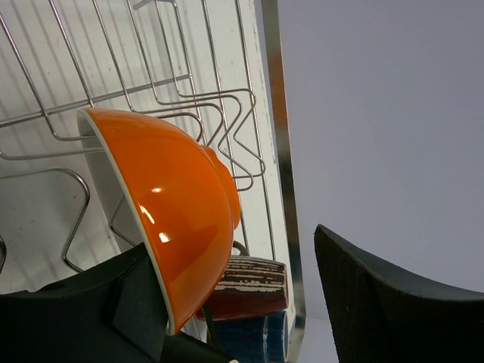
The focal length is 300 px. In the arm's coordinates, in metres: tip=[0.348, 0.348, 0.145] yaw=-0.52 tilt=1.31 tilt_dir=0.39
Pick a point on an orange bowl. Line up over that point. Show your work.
Orange bowl: at (178, 189)
Going straight down, the gripper lands at: (71, 210)
Gap right in the picture ~ -0.044 m (measured parallel to the ground, though from here the point appears right of the landing spot)
Gap up in the picture ~ 0.017 m
Picture right, in the arm's axes = (cos(yaw), sin(yaw)) = (cos(-0.52), sin(-0.52)) = (0.868, -0.497)
Picture up, in the arm's axes = (-sin(yaw), cos(yaw)) = (0.497, 0.868)
Move = gap right * picture right + gap up * picture up = -0.044 * (0.868, -0.497) + 0.017 * (0.497, 0.868) = (-0.030, 0.037) m
Goal = tip + move = (0.348, 0.348) + (-0.030, 0.037) = (0.318, 0.385) m
Length of the move = sqrt((-0.030)**2 + 0.037**2) = 0.048 m
Lined up before moving (within 0.02 m)? 0.048 >= 0.02, so no
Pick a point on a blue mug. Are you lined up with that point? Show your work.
Blue mug: at (258, 339)
Going straight down, the gripper lands at: (71, 210)
Gap right in the picture ~ 0.141 m
Gap up in the picture ~ -0.139 m
Picture right, in the arm's axes = (cos(yaw), sin(yaw)) = (cos(-0.52), sin(-0.52)) = (0.868, -0.497)
Picture up, in the arm's axes = (-sin(yaw), cos(yaw)) = (0.497, 0.868)
Move = gap right * picture right + gap up * picture up = 0.141 * (0.868, -0.497) + (-0.139) * (0.497, 0.868) = (0.053, -0.191) m
Goal = tip + move = (0.348, 0.348) + (0.053, -0.191) = (0.401, 0.157) m
Length of the move = sqrt(0.053**2 + (-0.191)**2) = 0.198 m
Lined up (within 0.02 m)? 0.198 >= 0.02, so no
